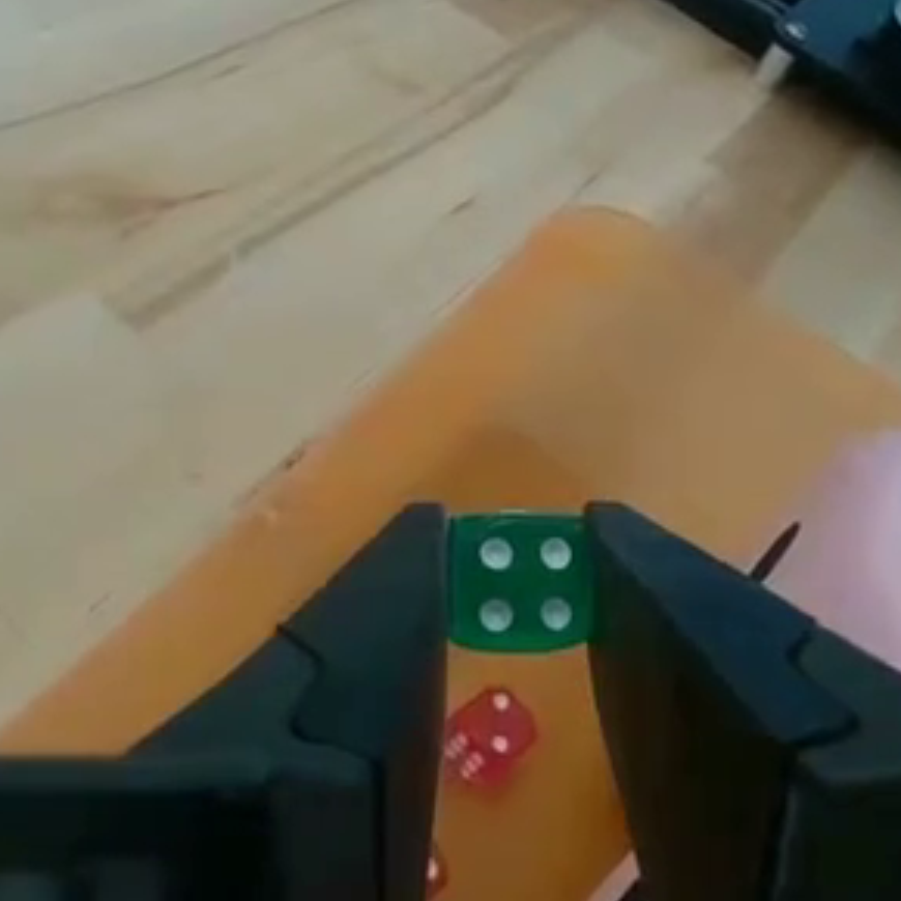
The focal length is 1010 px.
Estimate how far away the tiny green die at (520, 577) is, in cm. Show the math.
True span ≈ 1.4 cm
Edges: (520, 514), (520, 650)
Apparent span = 650 - 514 = 136 px
Depth = focal length × true span / apparent span = 1010 × 1.4 / 136 = 10.4 cm
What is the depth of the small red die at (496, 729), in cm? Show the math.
True span ≈ 1.9 cm
Edges: (453, 773), (521, 705)
Apparent span = √((521 - 453)² + (773 - 705)²) = 96 px
Depth = focal length × true span / apparent span = 1010 × 1.9 / 96 = 20.0 cm
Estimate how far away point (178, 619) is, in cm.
20.3
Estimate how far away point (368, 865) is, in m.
0.050
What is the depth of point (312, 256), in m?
0.284
